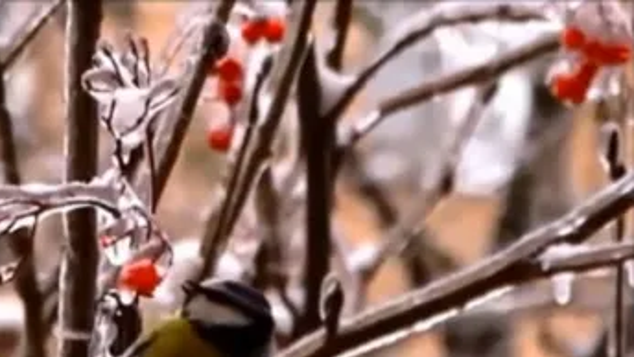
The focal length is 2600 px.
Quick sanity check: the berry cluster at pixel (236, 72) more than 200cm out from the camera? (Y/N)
N.
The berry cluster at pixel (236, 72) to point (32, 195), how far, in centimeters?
29.5
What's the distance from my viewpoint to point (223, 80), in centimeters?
105.6
